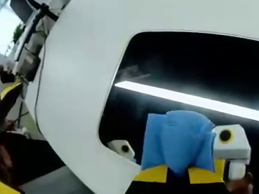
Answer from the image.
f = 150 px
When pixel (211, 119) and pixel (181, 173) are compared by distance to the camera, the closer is pixel (181, 173).
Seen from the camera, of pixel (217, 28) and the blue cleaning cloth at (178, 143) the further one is pixel (217, 28).
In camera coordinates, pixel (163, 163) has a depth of 10.4 cm.
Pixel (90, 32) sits 29.6 cm from the camera.
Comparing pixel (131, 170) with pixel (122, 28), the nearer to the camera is pixel (131, 170).
